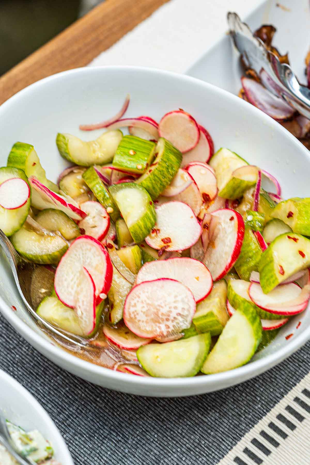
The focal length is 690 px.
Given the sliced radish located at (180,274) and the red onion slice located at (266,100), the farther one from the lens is the red onion slice.
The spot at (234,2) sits 47.3 cm from the camera.
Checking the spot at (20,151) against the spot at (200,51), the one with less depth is the spot at (20,151).
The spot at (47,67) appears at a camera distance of 42.7 cm.
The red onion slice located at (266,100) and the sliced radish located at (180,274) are 15.4 cm apart.
